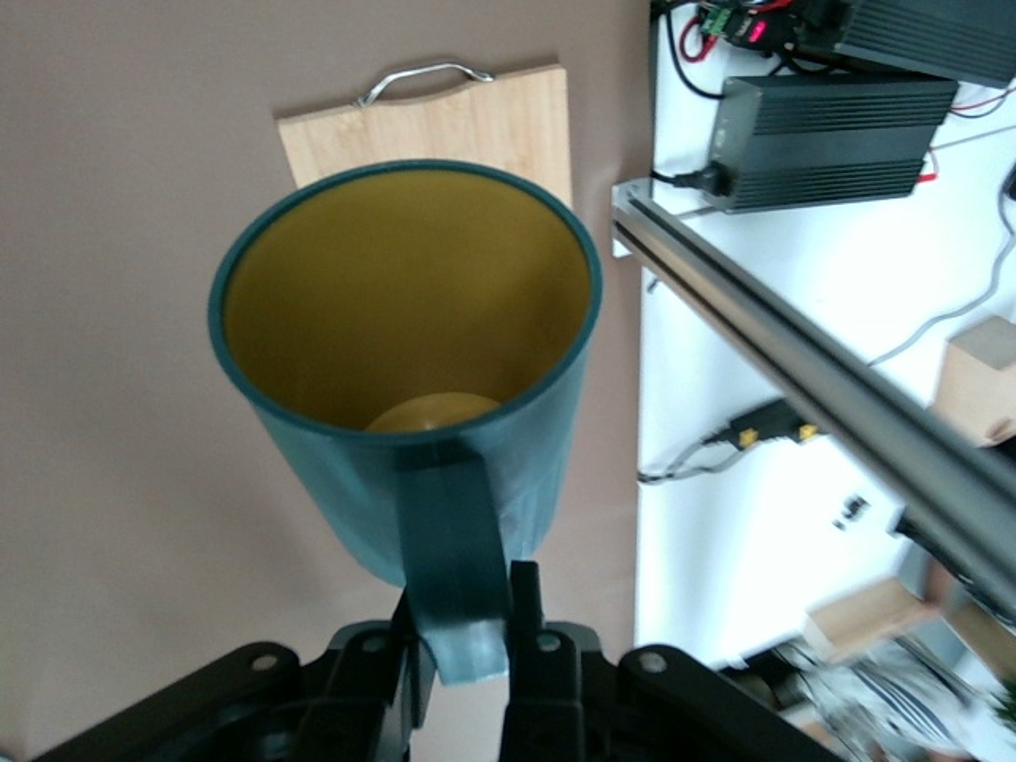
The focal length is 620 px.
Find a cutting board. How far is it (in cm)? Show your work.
Position in the image: (505, 123)
Endpoints: (284, 148), (566, 134)
Size in the image = √((566 - 284)² + (148 - 134)²) = 282 px
Real size ≈ 23.8 cm
Depth = focal length × real size / size in the image = 620 × 23.8 / 282 = 52.3 cm
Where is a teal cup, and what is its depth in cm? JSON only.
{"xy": [404, 310], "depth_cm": 18.3}
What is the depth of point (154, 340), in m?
0.549
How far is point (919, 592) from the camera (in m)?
1.484
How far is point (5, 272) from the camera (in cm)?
47.8
